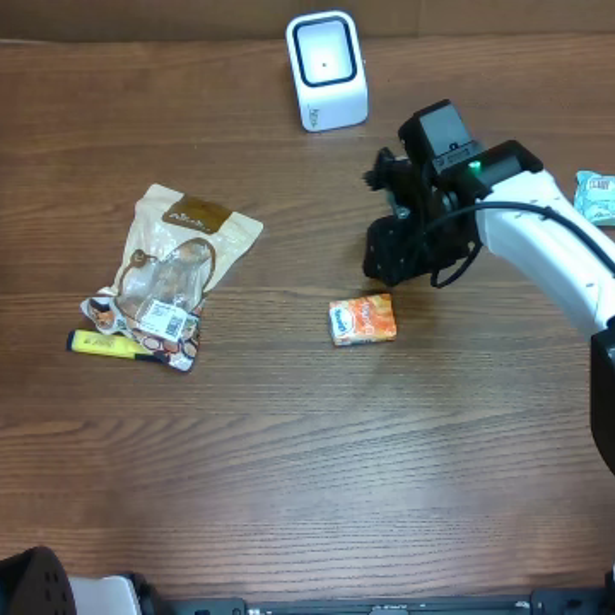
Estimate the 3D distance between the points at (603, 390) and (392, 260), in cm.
32.4
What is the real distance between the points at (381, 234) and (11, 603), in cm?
50.1
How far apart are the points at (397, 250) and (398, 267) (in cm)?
1.8
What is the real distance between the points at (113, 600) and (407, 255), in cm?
41.9
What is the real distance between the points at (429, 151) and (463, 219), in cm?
9.3
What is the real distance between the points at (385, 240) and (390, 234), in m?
0.009
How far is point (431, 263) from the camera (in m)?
0.808
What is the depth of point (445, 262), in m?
0.818
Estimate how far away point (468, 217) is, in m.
0.649
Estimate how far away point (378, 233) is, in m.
0.793
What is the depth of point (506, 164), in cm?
63.9
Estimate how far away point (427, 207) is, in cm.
76.1
